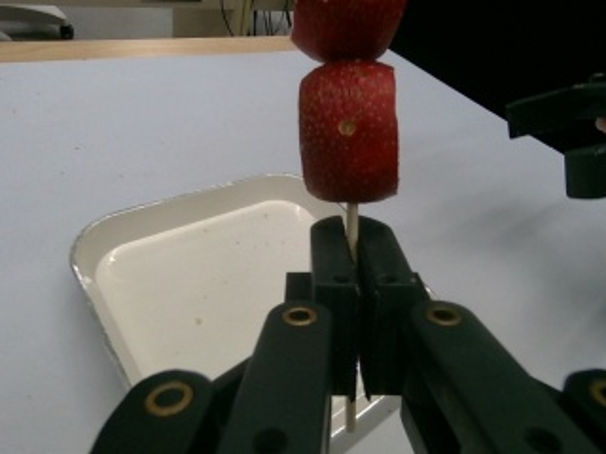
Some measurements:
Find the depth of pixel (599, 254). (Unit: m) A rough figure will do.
about 0.32 m

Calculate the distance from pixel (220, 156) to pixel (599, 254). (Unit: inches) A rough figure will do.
about 12 in

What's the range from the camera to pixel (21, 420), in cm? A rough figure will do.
about 15 cm

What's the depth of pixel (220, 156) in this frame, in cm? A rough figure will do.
about 30 cm

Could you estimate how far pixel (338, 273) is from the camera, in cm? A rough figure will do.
about 8 cm

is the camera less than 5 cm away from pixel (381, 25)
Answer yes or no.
no

